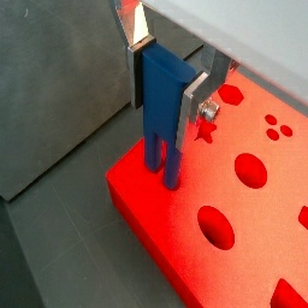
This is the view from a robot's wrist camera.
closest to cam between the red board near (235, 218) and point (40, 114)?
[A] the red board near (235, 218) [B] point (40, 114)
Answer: A
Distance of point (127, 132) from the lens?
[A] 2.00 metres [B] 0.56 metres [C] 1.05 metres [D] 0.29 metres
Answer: D
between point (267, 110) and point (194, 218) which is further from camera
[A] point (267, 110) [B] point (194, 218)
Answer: A
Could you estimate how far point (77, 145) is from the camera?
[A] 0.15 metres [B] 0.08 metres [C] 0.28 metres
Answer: C
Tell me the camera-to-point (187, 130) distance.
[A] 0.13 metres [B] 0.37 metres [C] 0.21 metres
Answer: A
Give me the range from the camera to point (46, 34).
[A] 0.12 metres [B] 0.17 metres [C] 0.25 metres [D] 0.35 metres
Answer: C
